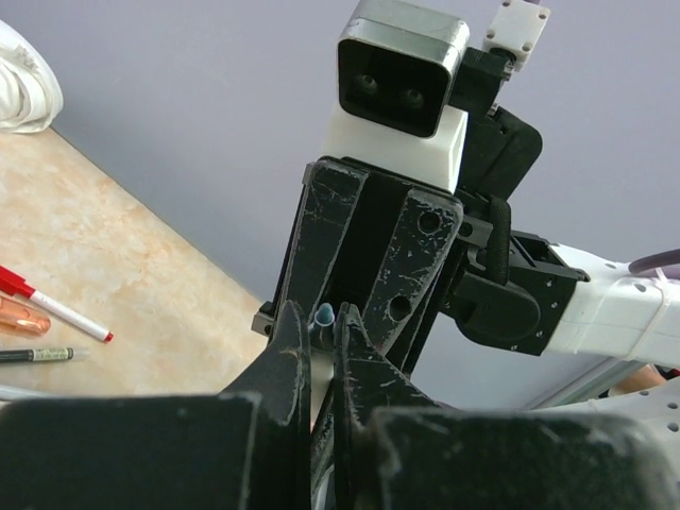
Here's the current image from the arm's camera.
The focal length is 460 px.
Is point 231,240 more than 100 cm from where the picture was taken?
[a] No
[b] Yes
Answer: a
Do you think point 75,363 or point 264,274 is closer to the camera?
[a] point 75,363
[b] point 264,274
Answer: a
how much further back is point 315,51 compared to point 524,327
[a] 29.8 cm
[b] 56.3 cm
Answer: a
please estimate depth for point 37,31
[a] 58.1 cm
[b] 94.1 cm
Answer: a
Determine whether point 215,148 is located at a distance greater than 30 cm from the camera.
[a] No
[b] Yes
Answer: b
In three-dimensional space, how far apart are point 75,363 and point 231,240?
[a] 22.3 cm
[b] 15.1 cm
[c] 32.8 cm
Answer: c
